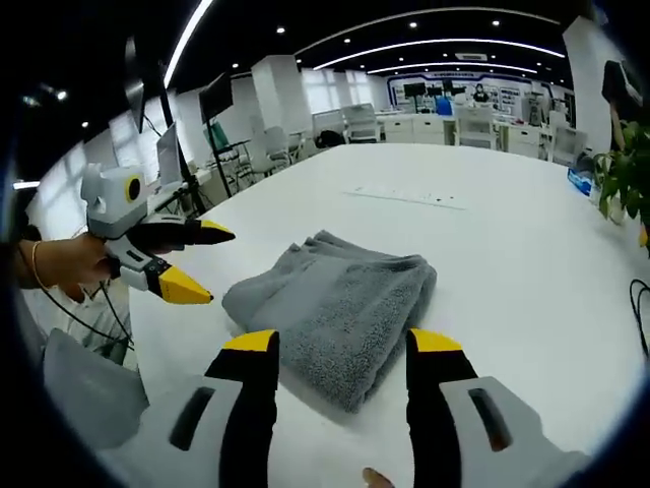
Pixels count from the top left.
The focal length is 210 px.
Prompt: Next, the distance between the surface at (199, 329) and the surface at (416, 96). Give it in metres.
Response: They're about 5.923 metres apart.

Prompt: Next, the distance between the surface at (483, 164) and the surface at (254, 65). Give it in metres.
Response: They're about 4.948 metres apart.

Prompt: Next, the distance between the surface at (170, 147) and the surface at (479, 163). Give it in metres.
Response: They're about 1.120 metres apart.

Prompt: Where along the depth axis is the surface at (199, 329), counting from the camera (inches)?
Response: That's 9.5 inches.

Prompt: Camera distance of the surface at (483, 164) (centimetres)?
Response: The depth is 55.9 centimetres.

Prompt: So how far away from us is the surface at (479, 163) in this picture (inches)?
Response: Approximately 22.4 inches.

